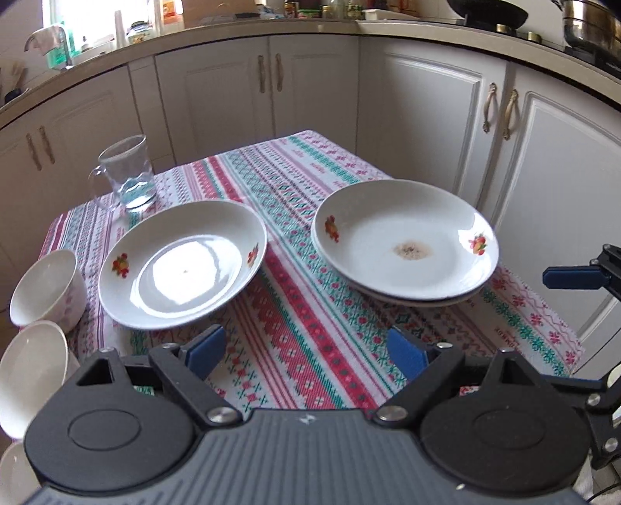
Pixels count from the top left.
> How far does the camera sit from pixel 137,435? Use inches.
About 1.8 in from the camera.
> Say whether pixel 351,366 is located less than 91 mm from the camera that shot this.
No.
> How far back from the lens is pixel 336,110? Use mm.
It's 1061 mm away.
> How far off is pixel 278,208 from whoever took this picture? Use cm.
36.2 cm or so.
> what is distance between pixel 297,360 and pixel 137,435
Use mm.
Roughly 175 mm in a straight line.
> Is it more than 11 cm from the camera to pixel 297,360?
Yes.
